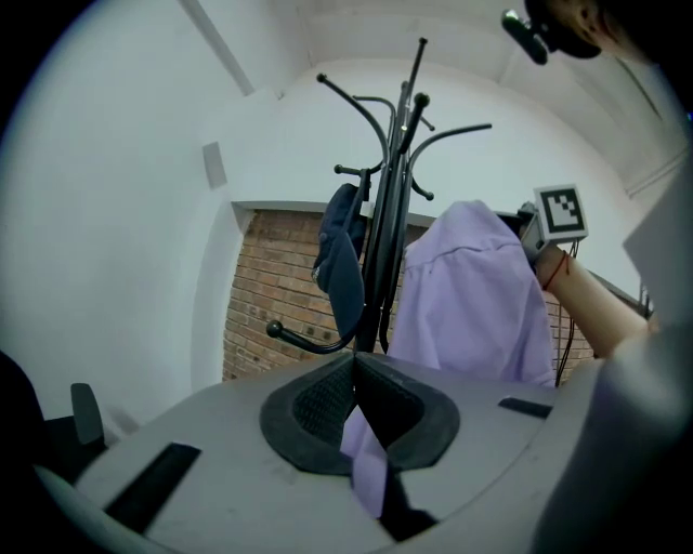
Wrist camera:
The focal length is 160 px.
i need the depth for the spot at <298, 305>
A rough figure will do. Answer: 70cm
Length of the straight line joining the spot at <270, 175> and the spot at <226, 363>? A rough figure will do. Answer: 100cm
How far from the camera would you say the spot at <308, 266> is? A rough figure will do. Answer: 72cm
